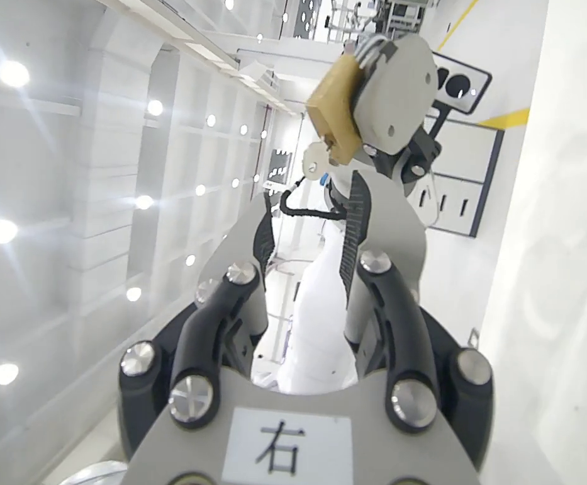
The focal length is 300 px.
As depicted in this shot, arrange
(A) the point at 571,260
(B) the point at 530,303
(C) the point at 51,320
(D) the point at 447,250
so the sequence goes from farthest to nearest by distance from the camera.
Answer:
1. (C) the point at 51,320
2. (D) the point at 447,250
3. (B) the point at 530,303
4. (A) the point at 571,260

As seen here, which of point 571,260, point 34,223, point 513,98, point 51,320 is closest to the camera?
point 571,260

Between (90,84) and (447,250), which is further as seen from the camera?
(90,84)

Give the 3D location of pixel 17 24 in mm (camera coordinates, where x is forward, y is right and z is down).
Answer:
(2566, -2871, -2203)

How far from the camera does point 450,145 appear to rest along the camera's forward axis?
1.81 m

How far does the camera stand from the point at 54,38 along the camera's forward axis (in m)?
2.92

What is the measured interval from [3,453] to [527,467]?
5735 mm

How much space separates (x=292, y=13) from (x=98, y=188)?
18.767 ft

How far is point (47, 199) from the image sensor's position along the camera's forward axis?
3.48 meters

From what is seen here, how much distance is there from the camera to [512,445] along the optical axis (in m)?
0.37

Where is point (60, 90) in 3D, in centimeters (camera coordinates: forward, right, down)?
(317.3, -275.5, -175.8)

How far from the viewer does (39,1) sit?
8.651 feet

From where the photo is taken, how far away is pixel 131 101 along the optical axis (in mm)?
3983

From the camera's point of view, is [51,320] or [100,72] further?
[51,320]

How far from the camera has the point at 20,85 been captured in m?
2.80

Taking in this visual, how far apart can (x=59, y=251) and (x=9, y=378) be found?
1.64 metres

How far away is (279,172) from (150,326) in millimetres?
4432

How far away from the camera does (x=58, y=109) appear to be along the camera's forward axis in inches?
127.49

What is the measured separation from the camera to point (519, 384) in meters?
0.38

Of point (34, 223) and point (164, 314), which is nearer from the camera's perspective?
point (34, 223)

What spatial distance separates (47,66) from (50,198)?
5.051 feet

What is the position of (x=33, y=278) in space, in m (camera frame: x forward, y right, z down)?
(3.609, -3.178, 0.459)

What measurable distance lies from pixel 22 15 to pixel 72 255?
2.87 m
